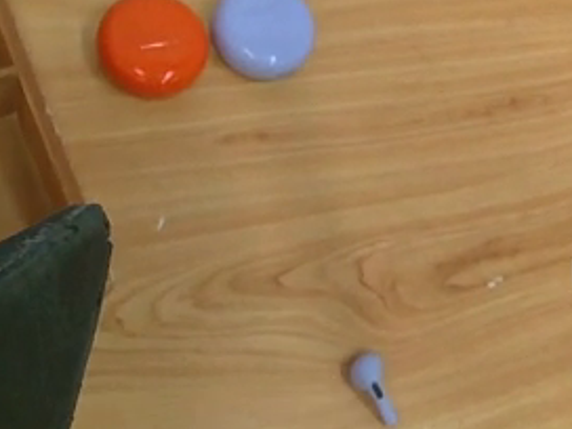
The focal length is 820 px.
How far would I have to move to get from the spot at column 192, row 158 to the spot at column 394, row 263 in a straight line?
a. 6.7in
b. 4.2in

b

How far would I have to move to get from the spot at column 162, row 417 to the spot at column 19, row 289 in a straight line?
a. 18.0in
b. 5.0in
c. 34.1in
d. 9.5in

d

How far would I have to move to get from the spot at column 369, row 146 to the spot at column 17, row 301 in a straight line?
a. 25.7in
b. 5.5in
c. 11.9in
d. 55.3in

c

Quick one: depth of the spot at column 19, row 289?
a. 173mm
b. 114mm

b

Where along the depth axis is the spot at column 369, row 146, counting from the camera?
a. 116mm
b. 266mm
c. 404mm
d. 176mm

c

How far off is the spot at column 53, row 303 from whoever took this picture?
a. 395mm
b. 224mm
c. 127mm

c

